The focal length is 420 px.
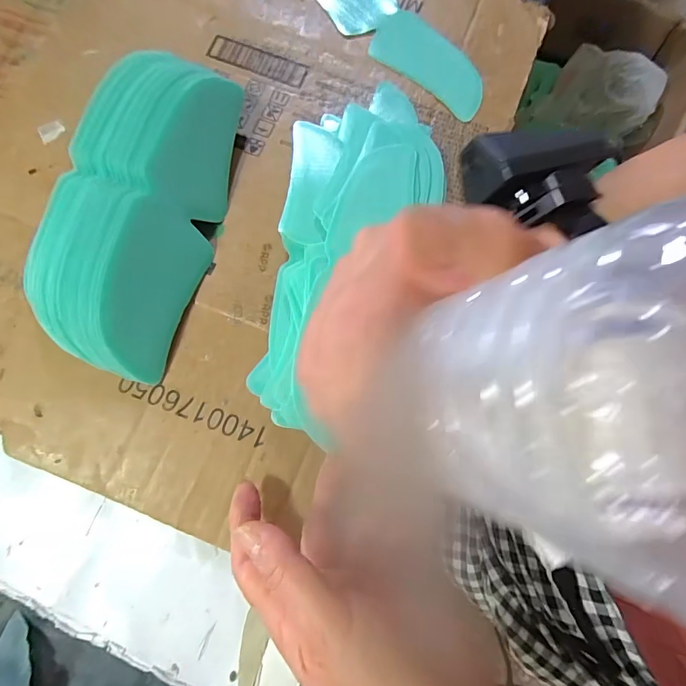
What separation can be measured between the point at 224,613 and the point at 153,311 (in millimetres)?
200

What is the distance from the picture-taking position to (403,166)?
32.0 cm

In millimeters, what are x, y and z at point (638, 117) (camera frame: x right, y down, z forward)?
(688, -526, 970)

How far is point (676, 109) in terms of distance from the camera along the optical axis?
3.124 ft

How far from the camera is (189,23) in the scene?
0.377m

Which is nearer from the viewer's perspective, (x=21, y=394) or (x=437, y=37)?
(x=21, y=394)

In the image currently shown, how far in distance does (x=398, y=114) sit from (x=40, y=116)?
0.301 meters

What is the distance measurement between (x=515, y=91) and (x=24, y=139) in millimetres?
418

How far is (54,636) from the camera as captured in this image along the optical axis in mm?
252

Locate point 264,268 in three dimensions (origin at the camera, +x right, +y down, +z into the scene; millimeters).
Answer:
(-60, -57, 316)

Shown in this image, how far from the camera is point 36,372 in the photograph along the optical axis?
28.4cm

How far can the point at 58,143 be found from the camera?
0.345 m

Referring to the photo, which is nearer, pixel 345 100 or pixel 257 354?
pixel 257 354

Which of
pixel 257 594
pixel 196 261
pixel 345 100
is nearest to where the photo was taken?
pixel 257 594

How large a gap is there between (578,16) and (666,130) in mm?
330

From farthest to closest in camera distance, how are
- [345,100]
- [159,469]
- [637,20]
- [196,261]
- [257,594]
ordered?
[637,20] > [345,100] > [196,261] > [159,469] > [257,594]

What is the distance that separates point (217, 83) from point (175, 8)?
0.144m

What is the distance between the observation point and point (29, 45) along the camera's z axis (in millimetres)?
376

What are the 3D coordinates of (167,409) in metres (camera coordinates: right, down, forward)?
(-0.119, 0.045, 0.281)

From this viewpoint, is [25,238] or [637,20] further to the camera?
[637,20]

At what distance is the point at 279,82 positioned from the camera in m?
0.356

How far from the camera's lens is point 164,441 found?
0.276m

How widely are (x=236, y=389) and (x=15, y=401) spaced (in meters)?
0.146
